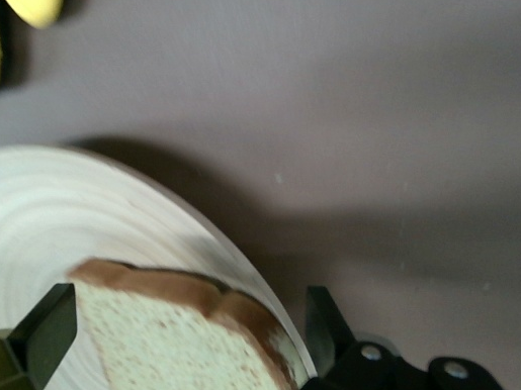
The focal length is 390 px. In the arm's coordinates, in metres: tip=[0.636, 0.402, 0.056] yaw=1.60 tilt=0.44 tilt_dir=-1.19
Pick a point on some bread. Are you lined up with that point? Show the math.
Bread: at (171, 331)
Spot straight below the gripper: (217, 266)
Error right in the image ≈ -0.020 m
Error up in the image ≈ -0.033 m
Image right, in the arm's axes = (cos(yaw), sin(yaw)) = (cos(1.60), sin(1.60)) = (-0.029, 1.000)
Image up, in the arm's axes = (-sin(yaw), cos(yaw)) = (-1.000, -0.029)
Move = error right × image right + error up × image up = -0.020 × (-0.029, 1.000) + (-0.033) × (-1.000, -0.029) = (0.034, -0.019) m
Target = tip + move = (0.636, 0.402) + (0.034, -0.019) = (0.670, 0.383) m
Length of the move = √(0.034² + (-0.019)²) = 0.039 m
Lined up (within 0.02 m)? 0.039 ≥ 0.02, so no
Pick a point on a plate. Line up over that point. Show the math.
Plate: at (18, 213)
Spot straight below the gripper: (217, 266)
Error right in the image ≈ -0.140 m
Error up in the image ≈ 0.001 m
Image right, in the arm's axes = (cos(yaw), sin(yaw)) = (cos(1.60), sin(1.60)) = (-0.029, 1.000)
Image up, in the arm's axes = (-sin(yaw), cos(yaw)) = (-1.000, -0.029)
Move = error right × image right + error up × image up = -0.140 × (-0.029, 1.000) + 0.001 × (-1.000, -0.029) = (0.003, -0.140) m
Target = tip + move = (0.636, 0.402) + (0.003, -0.140) = (0.639, 0.262) m
Length of the move = √(0.003² + (-0.140)²) = 0.140 m
Already lined up (within 0.02 m)? 0.140 ≥ 0.02, so no
